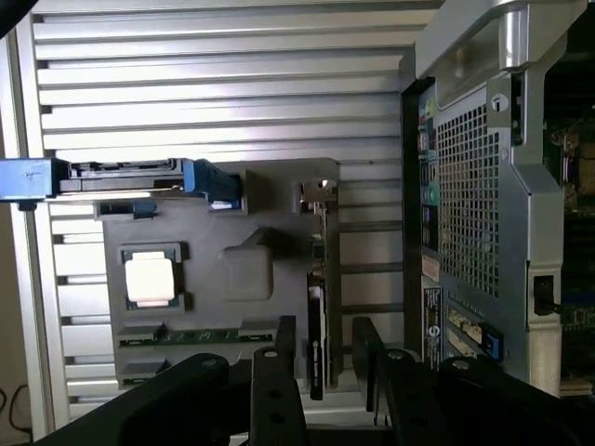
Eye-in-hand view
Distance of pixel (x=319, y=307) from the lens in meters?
About 0.27 meters.
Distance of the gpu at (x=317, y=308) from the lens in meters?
About 0.27 meters.
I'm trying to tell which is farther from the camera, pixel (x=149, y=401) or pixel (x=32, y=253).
Pixel (x=32, y=253).
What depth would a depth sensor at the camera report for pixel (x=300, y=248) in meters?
About 0.34 meters.
